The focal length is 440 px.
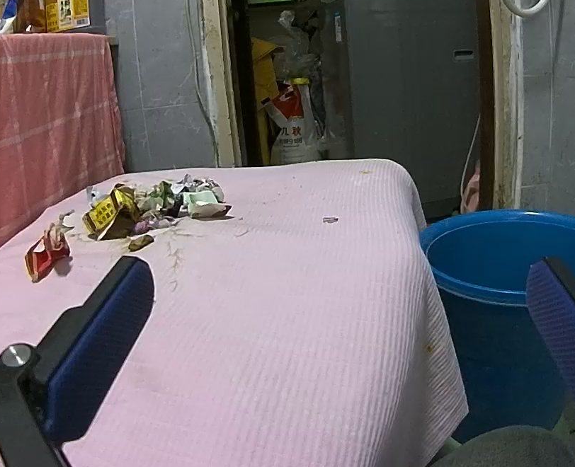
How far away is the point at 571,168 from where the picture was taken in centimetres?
89.7

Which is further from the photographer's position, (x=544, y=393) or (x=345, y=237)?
(x=544, y=393)

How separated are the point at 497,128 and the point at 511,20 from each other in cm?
28.4

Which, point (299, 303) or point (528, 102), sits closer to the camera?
point (299, 303)

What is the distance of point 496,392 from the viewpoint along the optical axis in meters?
0.45

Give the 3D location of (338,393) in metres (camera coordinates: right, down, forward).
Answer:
(0.026, 0.091, 0.234)

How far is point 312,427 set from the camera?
21.4cm

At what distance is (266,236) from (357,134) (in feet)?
3.36

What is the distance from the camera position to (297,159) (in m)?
1.91

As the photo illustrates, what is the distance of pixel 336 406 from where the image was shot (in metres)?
0.23

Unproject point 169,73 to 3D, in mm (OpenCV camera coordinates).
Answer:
(-274, -350, 913)

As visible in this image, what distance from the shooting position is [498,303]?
390 millimetres

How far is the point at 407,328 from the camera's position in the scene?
0.29 m

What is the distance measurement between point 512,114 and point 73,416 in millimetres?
1122

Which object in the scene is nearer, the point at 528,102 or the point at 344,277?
the point at 344,277

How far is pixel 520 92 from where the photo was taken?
92.6 cm

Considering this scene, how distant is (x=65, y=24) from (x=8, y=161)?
0.46 metres

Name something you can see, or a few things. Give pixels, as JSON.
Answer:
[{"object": "blue bucket", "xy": [520, 276]}]
